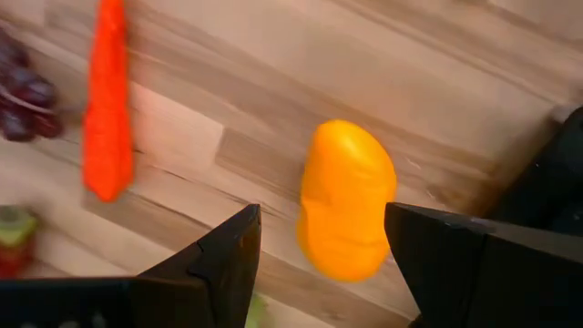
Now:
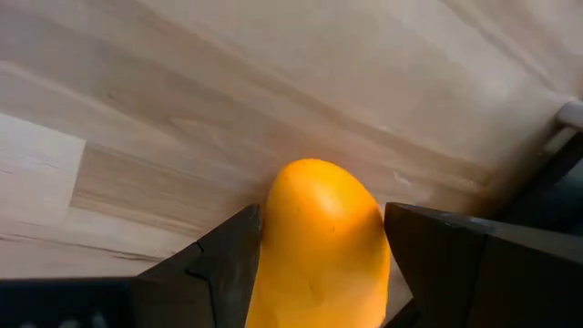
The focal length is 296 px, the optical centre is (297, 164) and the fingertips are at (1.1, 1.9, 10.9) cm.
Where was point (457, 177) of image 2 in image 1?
[463, 165]
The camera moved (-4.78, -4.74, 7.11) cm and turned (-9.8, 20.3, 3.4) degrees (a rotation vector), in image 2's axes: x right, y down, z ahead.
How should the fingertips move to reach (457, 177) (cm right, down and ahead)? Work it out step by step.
Match in image 1: (463, 165)
Lens distortion: small
With the camera's turn undone = (463, 165) rotated by (9.8, -20.3, -3.4) degrees = (344, 110)
Shift in x = 344 - 457 = -113 px
Pixels from centre = 344 - 297 = 47 px
Depth = (focal length * move right - pixels from centre * move ahead) / shift = (296 * (-4.78) - 47 * 7.11) / (-113) = (-1414.88 - 334.17) / (-113) = -1749.05 / (-113) = 15.5 cm
Right of the camera = (x - centre x) * depth / focal length = (457 - 297) * 15.5 / 296 = 8.4 cm
Down from the camera = (y - centre y) * depth / focal length = (177 - 164) * 15.5 / 296 = 0.7 cm
From the fingertips = (right, down, depth) - fingertips = (8.4, 0.7, 15.5) - (1.1, 1.9, 10.9) = (7.3, -1.2, 4.6) cm
If I closed now, would that point be between the fingertips? no
